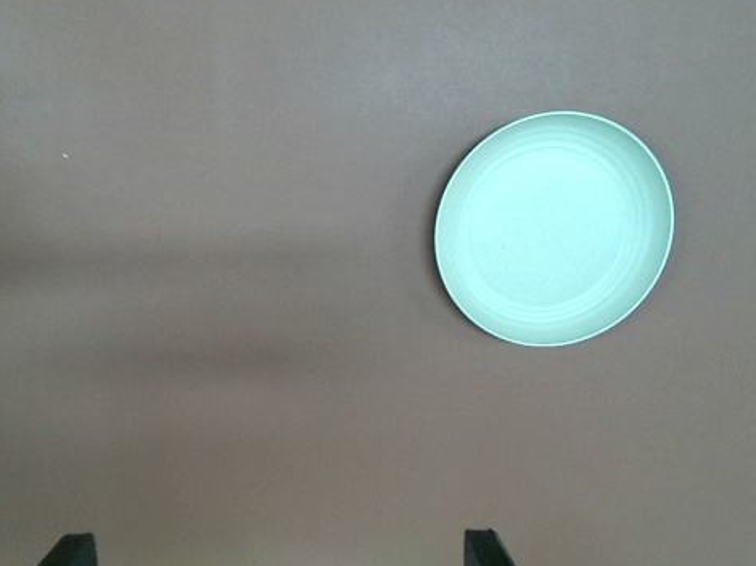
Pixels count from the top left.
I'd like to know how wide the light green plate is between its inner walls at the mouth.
approx. 20.4 cm
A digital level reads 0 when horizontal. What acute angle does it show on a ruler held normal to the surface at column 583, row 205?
approx. 89°
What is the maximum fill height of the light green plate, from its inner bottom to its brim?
approx. 1.7 cm
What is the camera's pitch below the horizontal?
approx. 77°
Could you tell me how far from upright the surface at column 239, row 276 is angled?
approx. 90°
